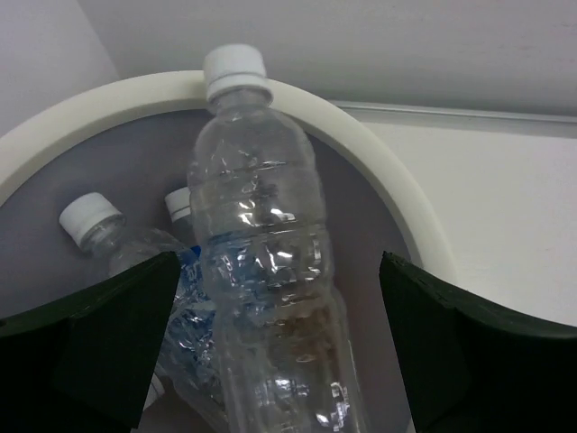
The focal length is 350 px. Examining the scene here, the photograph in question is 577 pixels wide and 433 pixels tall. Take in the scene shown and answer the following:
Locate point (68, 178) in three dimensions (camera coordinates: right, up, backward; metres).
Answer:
(-0.124, 0.021, -0.194)

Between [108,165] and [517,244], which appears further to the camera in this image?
[517,244]

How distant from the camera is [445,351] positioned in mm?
86

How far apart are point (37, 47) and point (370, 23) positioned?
362 millimetres

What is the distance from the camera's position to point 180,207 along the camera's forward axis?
269 millimetres

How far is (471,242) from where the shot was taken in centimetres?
46.9

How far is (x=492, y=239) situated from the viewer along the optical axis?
18.59 inches

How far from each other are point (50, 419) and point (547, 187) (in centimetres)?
60.4

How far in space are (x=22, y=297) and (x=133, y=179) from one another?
0.299ft

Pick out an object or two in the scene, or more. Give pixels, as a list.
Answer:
- clear bottle (262, 262)

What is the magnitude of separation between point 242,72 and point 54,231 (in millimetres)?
144

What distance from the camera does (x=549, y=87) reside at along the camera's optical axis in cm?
52.1

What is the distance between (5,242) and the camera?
0.178 m

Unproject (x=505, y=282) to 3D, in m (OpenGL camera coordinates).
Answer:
(0.277, -0.086, -0.455)

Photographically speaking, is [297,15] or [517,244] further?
[517,244]

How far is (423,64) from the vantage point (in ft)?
1.604

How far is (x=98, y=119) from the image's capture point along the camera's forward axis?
177 mm

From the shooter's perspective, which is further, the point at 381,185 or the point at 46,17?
the point at 46,17
